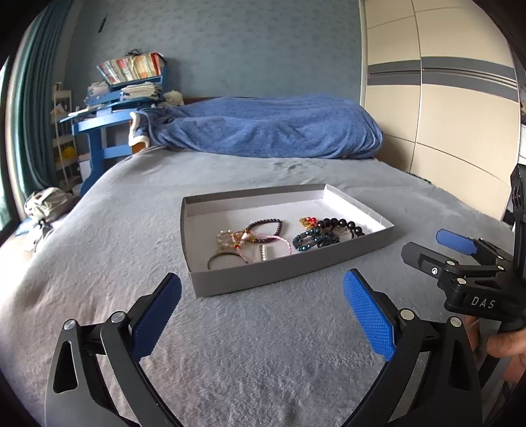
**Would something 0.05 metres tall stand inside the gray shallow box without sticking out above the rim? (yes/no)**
No

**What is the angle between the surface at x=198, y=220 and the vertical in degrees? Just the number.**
88

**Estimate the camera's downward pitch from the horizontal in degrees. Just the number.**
27

